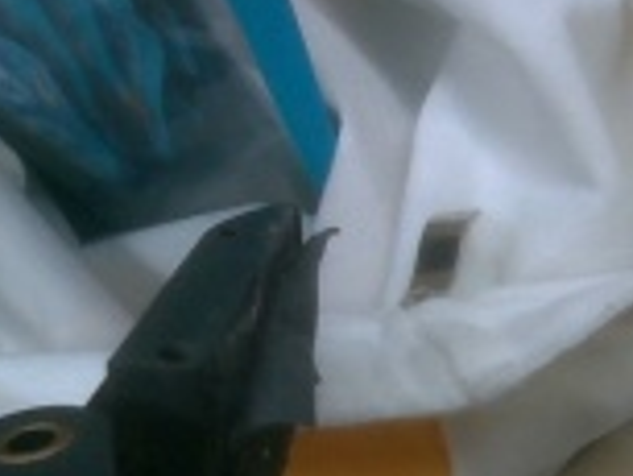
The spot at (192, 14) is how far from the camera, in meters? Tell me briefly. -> Roughly 0.168 meters from the viewpoint.
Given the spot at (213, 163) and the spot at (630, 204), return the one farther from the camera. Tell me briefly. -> The spot at (213, 163) is more distant.
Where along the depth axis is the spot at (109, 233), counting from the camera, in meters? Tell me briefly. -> The spot at (109, 233) sits about 0.210 meters away.
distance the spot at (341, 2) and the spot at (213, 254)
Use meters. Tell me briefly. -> Roughly 0.130 meters.
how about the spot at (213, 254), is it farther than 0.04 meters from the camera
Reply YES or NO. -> YES.
